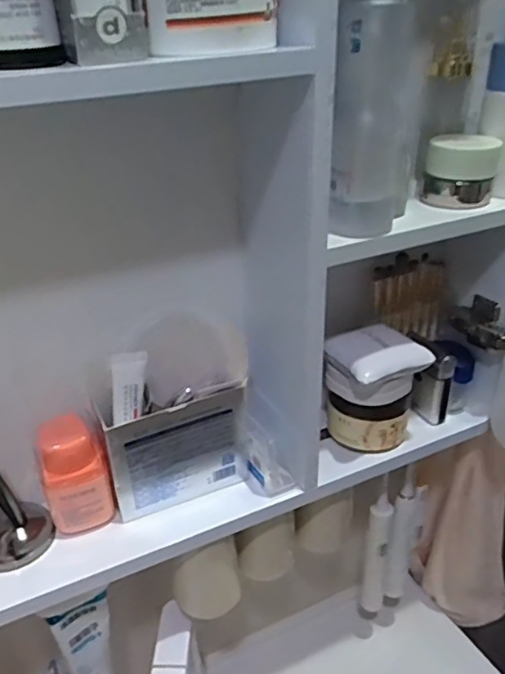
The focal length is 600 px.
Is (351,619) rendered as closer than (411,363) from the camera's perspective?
No

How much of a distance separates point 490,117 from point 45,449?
44.2 cm

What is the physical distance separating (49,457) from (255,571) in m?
0.24

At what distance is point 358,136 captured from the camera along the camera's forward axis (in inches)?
16.44

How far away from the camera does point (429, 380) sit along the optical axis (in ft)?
1.91

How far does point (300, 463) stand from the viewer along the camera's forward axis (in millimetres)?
520

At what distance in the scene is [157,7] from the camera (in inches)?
13.22

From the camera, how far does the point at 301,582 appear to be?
0.76 meters

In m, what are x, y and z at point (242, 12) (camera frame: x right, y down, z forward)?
(-0.006, -0.174, 0.338)

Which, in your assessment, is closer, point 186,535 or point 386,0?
point 386,0

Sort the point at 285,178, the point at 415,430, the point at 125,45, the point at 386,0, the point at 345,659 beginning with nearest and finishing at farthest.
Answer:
the point at 125,45, the point at 386,0, the point at 285,178, the point at 415,430, the point at 345,659

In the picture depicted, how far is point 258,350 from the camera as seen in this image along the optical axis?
1.726ft

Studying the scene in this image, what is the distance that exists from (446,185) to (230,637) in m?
0.59

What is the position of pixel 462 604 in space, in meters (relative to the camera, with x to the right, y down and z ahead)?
(0.278, 0.355, 0.779)

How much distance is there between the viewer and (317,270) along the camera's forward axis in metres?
0.43

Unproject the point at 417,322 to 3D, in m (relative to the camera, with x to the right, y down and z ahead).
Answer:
(0.166, -0.014, 0.616)

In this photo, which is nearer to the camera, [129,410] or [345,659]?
[129,410]

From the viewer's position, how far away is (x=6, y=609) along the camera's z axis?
0.44 metres

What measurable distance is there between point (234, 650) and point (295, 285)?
51.9 cm

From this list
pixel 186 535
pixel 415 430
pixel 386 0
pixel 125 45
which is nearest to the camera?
pixel 125 45

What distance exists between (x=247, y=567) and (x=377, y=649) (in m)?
0.32

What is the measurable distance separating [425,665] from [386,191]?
62.4 centimetres

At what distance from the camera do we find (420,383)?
592 mm
